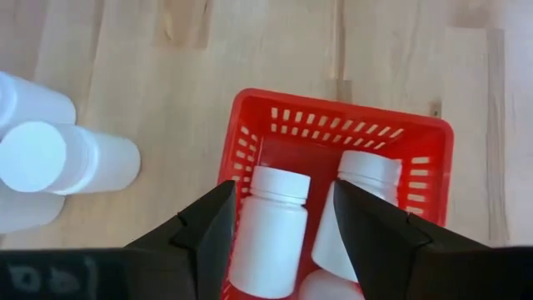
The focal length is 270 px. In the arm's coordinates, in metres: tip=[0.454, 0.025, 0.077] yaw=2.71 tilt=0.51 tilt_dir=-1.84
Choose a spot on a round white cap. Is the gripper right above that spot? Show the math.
Round white cap: pixel (281, 182)
Going straight down, the gripper lands at: (290, 192)
Gap right in the image ~ -0.004 m
Gap up in the image ~ 0.005 m
Image right, in the arm's axes = (cos(yaw), sin(yaw)) = (cos(2.71), sin(2.71)) = (-0.908, 0.418)
Image up, in the arm's axes = (-sin(yaw), cos(yaw)) = (-0.418, -0.908)
Move = gap right * image right + gap up * image up = -0.004 * (-0.908, 0.418) + 0.005 * (-0.418, -0.908) = (0.002, -0.006) m
Goal = tip + move = (0.454, 0.025) + (0.002, -0.006) = (0.456, 0.019) m
Length of the move = sqrt(0.002**2 + (-0.006)**2) = 0.006 m
Lined up (within 0.02 m)? 0.006 < 0.02, so yes
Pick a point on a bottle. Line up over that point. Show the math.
Bottle: pixel (271, 230)
Going straight down, the gripper lands at: (290, 192)
Gap right in the image ~ -0.011 m
Gap up in the image ~ -0.022 m
Image right, in the arm's axes = (cos(yaw), sin(yaw)) = (cos(2.71), sin(2.71)) = (-0.908, 0.418)
Image up, in the arm's axes = (-sin(yaw), cos(yaw)) = (-0.418, -0.908)
Move = gap right * image right + gap up * image up = -0.011 * (-0.908, 0.418) + (-0.022) * (-0.418, -0.908) = (0.019, 0.015) m
Goal = tip + move = (0.454, 0.025) + (0.019, 0.015) = (0.473, 0.040) m
Length of the move = sqrt(0.019**2 + 0.015**2) = 0.024 m
Lined up already (within 0.02 m)? 0.024 >= 0.02, so no
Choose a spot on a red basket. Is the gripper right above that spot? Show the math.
Red basket: pixel (293, 132)
Going straight down, the gripper lands at: (290, 192)
Gap right in the image ~ 0.002 m
Gap up in the image ~ 0.038 m
Image right, in the arm's axes = (cos(yaw), sin(yaw)) = (cos(2.71), sin(2.71)) = (-0.908, 0.418)
Image up, in the arm's axes = (-sin(yaw), cos(yaw)) = (-0.418, -0.908)
Move = gap right * image right + gap up * image up = 0.002 * (-0.908, 0.418) + 0.038 * (-0.418, -0.908) = (-0.018, -0.034) m
Goal = tip + move = (0.454, 0.025) + (-0.018, -0.034) = (0.436, -0.009) m
Length of the move = sqrt((-0.018)**2 + (-0.034)**2) = 0.038 m
Lined up (within 0.02 m)? 0.038 >= 0.02, so no
